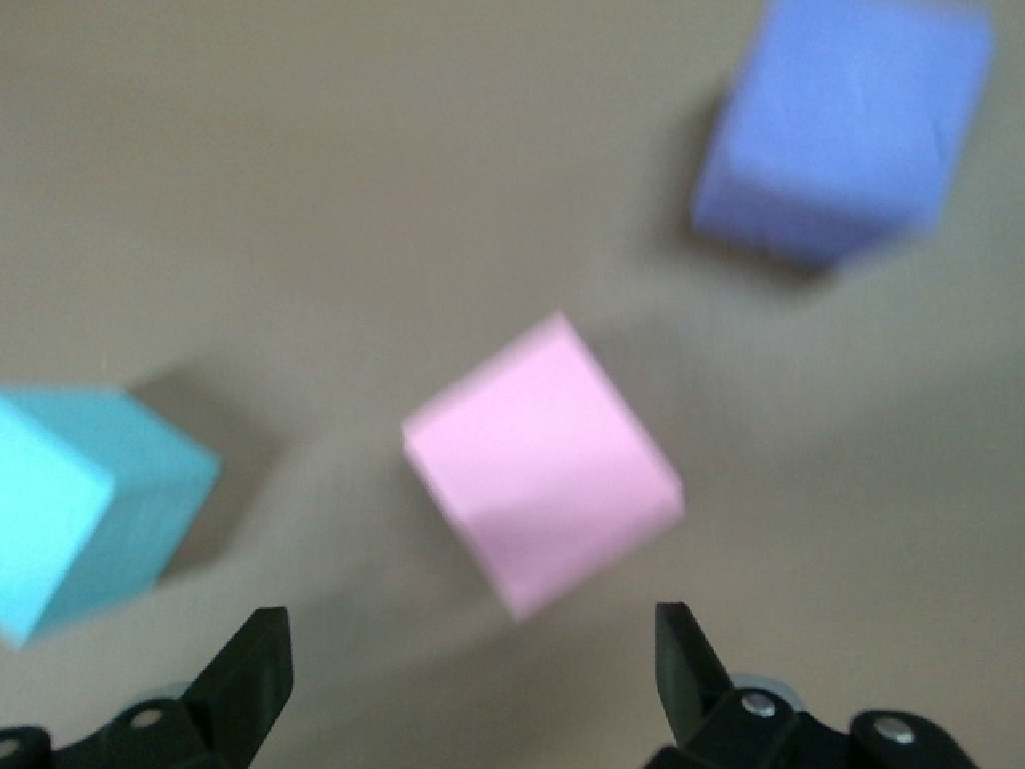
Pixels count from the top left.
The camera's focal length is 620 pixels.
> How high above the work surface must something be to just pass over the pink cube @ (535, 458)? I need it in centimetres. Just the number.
6.3
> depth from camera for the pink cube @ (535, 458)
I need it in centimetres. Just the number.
17.6
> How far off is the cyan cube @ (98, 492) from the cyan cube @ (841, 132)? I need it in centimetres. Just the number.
24.7
